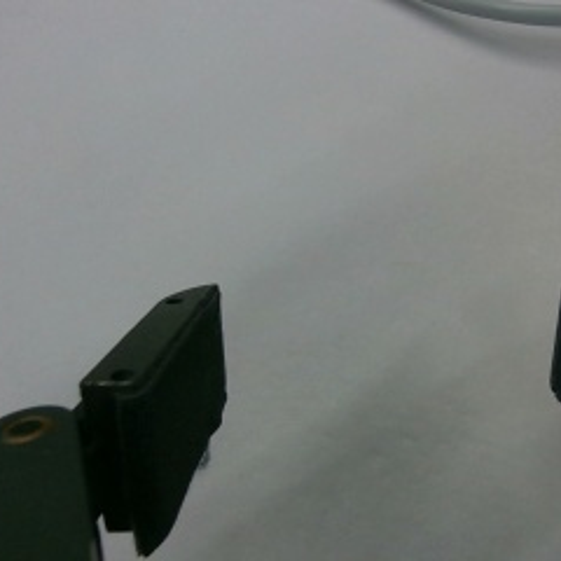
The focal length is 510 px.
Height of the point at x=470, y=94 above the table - 0 centimetres
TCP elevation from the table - 3 centimetres
